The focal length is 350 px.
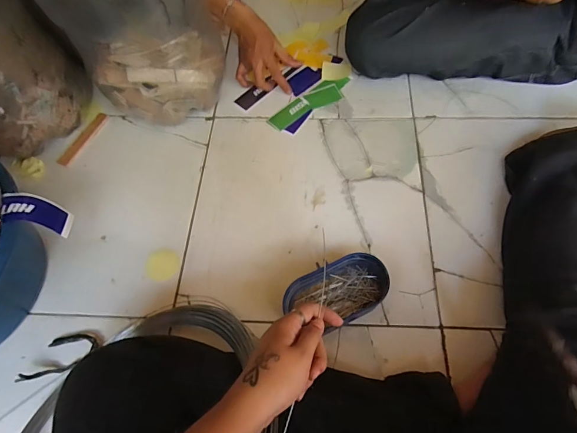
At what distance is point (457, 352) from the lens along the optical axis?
47.7cm

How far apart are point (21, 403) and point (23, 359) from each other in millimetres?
58

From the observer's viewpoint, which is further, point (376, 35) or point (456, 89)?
point (456, 89)

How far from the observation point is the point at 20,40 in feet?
1.853

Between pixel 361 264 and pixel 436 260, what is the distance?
0.120 meters

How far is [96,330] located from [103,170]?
305mm

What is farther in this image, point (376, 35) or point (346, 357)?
point (376, 35)

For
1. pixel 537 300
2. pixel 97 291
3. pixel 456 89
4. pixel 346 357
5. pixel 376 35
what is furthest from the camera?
pixel 456 89

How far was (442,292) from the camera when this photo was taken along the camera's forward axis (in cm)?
51.8

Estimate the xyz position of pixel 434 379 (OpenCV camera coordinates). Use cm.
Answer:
(18.3, 20.3, 42.5)

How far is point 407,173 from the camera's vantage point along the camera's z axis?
617 mm

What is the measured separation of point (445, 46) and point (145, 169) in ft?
1.976

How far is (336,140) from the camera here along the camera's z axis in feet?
2.198

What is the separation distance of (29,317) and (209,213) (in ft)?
1.007

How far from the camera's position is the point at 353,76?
28.87 inches

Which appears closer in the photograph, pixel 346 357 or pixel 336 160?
pixel 346 357

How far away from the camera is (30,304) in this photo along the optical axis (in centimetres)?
55.0

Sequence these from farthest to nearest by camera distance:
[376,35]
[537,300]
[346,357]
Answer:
[376,35]
[346,357]
[537,300]

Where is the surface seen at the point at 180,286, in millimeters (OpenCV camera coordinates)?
(-168, 110, 558)

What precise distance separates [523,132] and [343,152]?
0.342 meters

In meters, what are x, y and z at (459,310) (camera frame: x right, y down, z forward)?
(0.253, 0.139, 0.500)

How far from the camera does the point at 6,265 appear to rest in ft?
1.509

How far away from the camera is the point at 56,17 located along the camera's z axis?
0.536 meters
